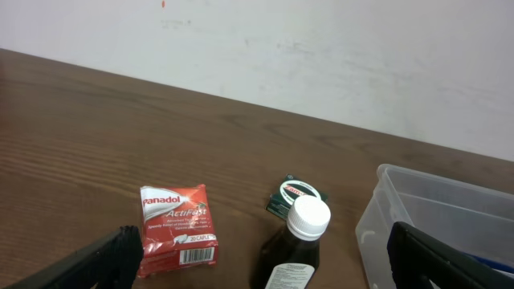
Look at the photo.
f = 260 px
> Compared with the jaws, is the small green box @ (293, 188) on the left or the right?
right
> Under 20 centimetres from my fingertips to the container @ (461, 212)? Reply YES or NO.
NO
> Tell me how much farther the gripper must advance to line up with the small green box @ (293, 188). Answer in centimetres.
21.7 centimetres
> How far ahead of the fingertips, along the approach axis, is the white cap @ (309, 212)? Answer in centimetres.
8.2 centimetres
